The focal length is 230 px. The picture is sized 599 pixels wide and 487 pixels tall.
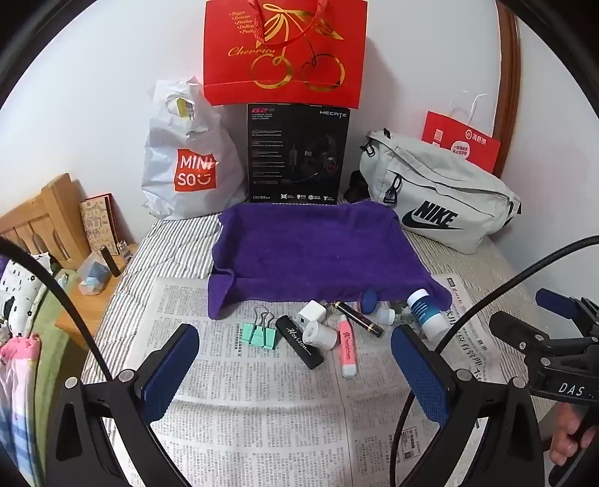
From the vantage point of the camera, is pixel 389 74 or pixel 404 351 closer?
pixel 404 351

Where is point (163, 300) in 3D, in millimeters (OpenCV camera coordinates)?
(-201, 61, 304)

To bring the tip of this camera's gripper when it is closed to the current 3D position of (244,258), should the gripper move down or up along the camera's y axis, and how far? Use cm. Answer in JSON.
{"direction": "up", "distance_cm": 3.8}

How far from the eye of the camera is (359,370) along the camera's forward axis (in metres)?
0.251

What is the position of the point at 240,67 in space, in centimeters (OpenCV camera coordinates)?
(-10.5, -36.5, 31.3)

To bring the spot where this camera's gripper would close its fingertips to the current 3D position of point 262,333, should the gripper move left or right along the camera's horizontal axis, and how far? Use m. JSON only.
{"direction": "left", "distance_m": 0.041}

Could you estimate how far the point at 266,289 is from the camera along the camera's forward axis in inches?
12.17

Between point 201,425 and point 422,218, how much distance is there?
521 mm

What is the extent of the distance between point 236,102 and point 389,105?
0.382 meters

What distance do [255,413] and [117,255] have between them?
0.729m

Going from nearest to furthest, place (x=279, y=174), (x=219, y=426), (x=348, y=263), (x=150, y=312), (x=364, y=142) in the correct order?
(x=219, y=426)
(x=150, y=312)
(x=348, y=263)
(x=279, y=174)
(x=364, y=142)

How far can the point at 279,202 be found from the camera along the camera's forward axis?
0.533m

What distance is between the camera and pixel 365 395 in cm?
22.4

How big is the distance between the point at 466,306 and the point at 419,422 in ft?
0.749

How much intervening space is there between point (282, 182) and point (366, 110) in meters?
0.292

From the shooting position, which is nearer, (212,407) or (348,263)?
(212,407)

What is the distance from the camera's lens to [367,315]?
12.33 inches

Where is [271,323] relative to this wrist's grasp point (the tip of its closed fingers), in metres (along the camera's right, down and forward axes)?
(-0.032, 0.050, 0.170)

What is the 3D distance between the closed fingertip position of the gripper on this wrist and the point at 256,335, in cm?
16.0

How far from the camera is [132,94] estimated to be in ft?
1.252

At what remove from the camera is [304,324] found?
0.290 metres

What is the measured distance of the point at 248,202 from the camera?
534 millimetres

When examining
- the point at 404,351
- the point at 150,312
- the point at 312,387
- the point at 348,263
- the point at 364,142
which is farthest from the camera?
the point at 364,142

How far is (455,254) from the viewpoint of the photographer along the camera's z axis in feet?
1.425

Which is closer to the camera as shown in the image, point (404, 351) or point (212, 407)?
point (404, 351)

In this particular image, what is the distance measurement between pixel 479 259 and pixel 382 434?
47.2 cm

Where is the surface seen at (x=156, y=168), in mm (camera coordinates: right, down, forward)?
(-287, -189, 385)
